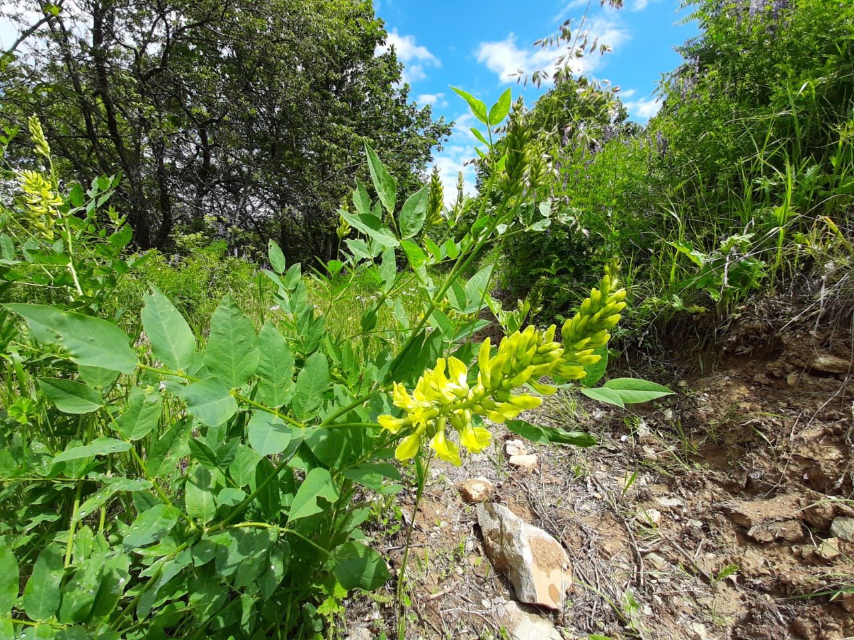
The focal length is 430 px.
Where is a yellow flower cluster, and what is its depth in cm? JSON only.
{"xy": [500, 379], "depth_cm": 18.6}
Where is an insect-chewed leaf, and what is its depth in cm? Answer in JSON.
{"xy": [231, 345], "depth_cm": 21.4}
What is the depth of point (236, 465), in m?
0.251
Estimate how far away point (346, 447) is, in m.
0.239
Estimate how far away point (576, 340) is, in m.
0.196
